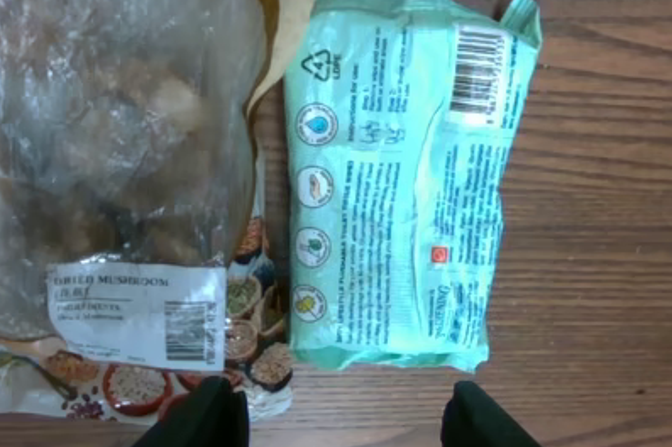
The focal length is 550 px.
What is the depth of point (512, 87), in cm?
16.4
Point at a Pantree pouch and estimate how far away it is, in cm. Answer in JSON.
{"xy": [60, 43], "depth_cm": 13.7}
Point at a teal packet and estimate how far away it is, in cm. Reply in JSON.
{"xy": [410, 73], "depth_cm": 16.3}
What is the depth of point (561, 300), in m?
0.22
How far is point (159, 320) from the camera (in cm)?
16.0
